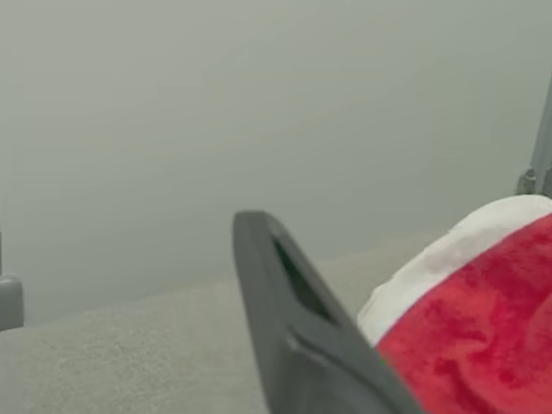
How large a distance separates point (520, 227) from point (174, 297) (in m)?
0.232

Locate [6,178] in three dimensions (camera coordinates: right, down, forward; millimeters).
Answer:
(-281, -30, 680)

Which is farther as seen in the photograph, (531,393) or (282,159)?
(282,159)

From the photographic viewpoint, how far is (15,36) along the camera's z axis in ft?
2.135

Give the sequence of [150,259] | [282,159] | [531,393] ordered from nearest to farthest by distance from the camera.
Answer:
1. [531,393]
2. [150,259]
3. [282,159]

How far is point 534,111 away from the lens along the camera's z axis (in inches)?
49.65

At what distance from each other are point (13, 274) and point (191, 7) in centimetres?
36.5

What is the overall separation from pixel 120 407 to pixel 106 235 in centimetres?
45.3

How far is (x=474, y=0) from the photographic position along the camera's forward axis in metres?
1.084

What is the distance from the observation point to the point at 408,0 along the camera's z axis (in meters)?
0.998

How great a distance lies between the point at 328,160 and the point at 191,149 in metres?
0.232

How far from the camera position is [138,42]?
74.3 cm

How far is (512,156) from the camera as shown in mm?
1259

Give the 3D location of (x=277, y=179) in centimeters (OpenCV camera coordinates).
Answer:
(-0.1, -3.6, 92.9)

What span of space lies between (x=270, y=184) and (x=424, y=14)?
1.117 feet

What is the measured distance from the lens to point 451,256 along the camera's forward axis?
0.332 metres

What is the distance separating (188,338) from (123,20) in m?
0.430

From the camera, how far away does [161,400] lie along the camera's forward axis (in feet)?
1.165

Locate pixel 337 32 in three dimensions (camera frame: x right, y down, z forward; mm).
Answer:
(77, -230, 930)

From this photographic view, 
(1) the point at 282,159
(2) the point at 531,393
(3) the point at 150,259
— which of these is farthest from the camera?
(1) the point at 282,159

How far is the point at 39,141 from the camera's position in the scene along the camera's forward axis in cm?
69.4
